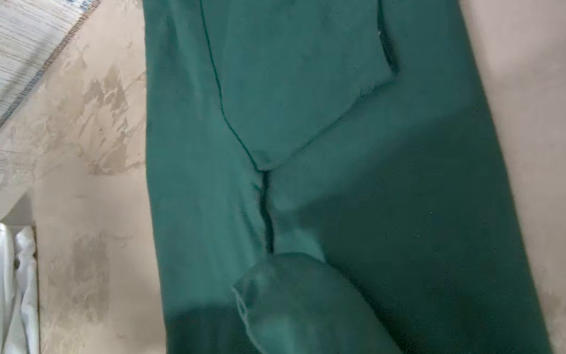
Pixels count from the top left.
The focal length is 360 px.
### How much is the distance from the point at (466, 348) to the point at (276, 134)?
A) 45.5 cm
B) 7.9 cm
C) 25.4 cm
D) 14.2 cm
D

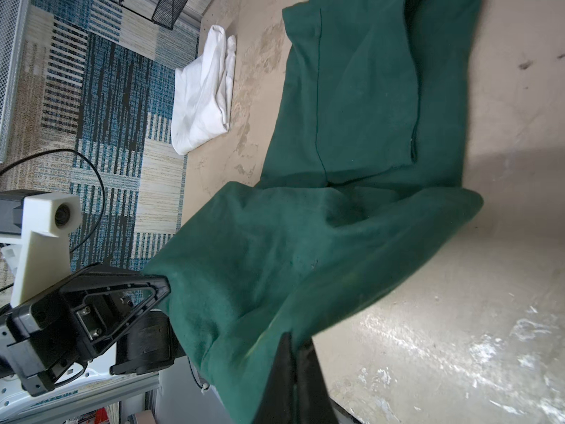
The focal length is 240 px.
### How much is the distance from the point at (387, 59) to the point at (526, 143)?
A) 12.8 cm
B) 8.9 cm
A

